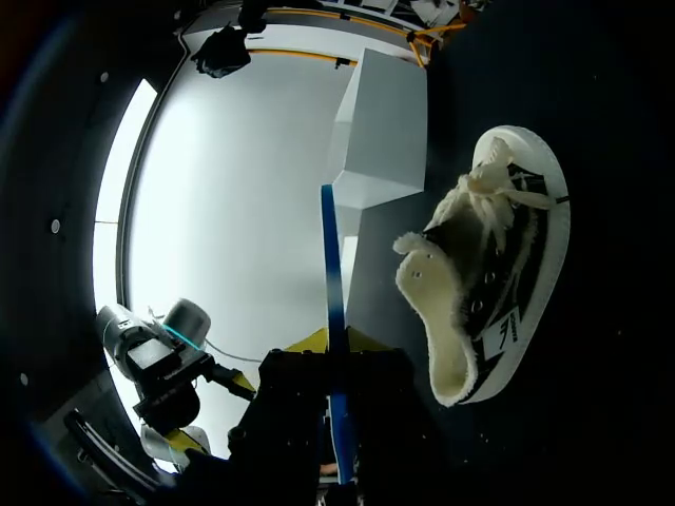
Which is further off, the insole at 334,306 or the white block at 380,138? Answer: the white block
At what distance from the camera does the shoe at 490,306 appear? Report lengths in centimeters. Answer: 10.9 cm
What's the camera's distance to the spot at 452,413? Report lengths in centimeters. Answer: 18.2 cm
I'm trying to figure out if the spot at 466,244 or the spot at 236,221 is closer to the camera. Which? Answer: the spot at 466,244
